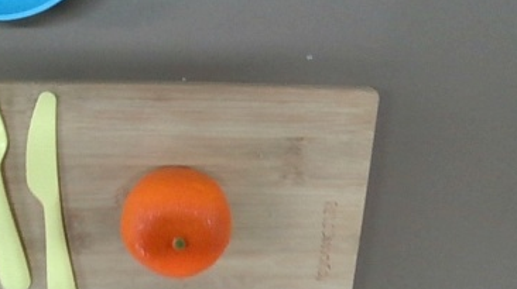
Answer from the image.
the orange @ (177,217) real width (metres): 0.073
